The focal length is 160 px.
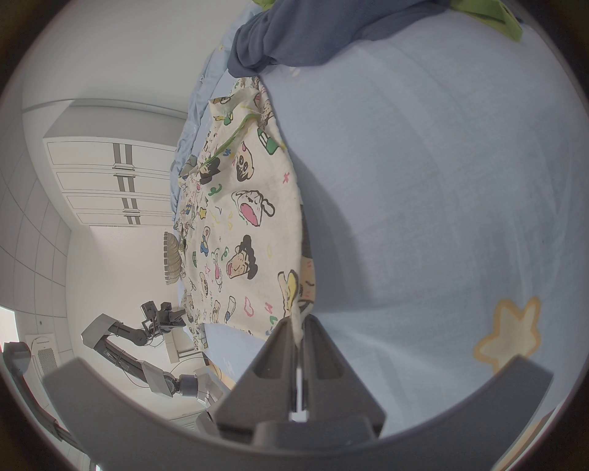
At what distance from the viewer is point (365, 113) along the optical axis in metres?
0.07

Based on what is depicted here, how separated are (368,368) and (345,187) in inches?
3.75

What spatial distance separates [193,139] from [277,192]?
2.667 feet

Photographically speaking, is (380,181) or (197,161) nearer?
(380,181)

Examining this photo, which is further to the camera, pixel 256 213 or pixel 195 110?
pixel 195 110

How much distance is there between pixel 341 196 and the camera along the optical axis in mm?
81

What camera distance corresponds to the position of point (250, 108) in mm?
136

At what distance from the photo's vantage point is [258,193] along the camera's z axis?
0.13 m

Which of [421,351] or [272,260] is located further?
[272,260]

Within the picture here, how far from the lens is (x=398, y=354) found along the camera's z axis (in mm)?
53

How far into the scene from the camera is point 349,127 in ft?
0.25

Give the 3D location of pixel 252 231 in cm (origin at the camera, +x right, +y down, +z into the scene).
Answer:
(-3.7, -0.4, 13.8)

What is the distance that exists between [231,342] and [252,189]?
0.21 metres

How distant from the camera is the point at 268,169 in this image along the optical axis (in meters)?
0.13

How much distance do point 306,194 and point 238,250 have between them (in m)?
0.10

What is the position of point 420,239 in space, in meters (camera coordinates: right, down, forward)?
(0.050, 0.002, 0.053)

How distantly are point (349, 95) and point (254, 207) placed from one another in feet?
0.34

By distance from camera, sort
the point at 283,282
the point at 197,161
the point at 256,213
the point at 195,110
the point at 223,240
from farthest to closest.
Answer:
the point at 195,110, the point at 197,161, the point at 223,240, the point at 256,213, the point at 283,282

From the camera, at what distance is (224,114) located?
18.5 cm

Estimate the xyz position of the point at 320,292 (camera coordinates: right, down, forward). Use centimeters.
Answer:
(1.5, 3.3, 8.8)

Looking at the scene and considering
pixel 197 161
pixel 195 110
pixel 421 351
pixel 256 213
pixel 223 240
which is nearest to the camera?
pixel 421 351

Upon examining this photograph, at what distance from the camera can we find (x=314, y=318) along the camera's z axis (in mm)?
80

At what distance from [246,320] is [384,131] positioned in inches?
7.07
